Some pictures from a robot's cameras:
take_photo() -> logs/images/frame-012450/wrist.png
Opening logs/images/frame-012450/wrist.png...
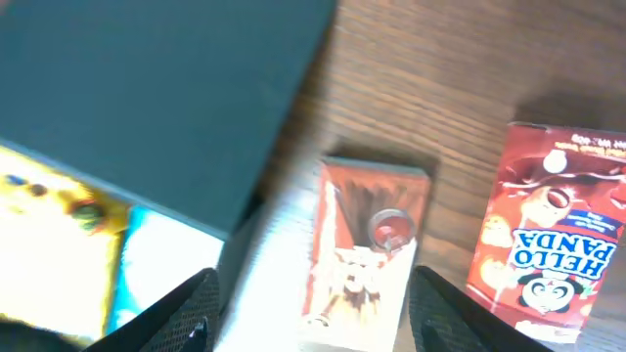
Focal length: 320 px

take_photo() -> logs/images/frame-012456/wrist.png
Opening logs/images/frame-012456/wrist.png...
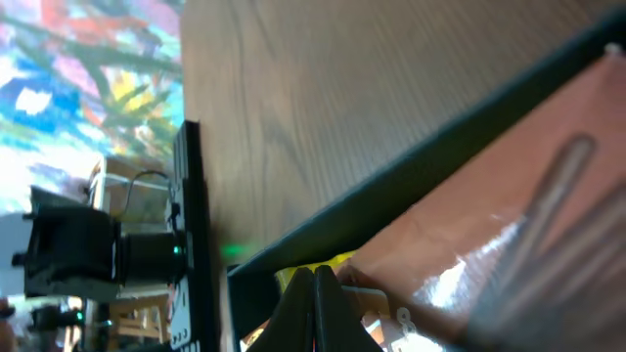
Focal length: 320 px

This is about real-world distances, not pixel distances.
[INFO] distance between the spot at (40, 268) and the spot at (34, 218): 1.9 inches
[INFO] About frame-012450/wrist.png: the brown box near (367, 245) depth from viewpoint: 9.1 inches
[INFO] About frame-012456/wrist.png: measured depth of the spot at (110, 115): 50.3 inches
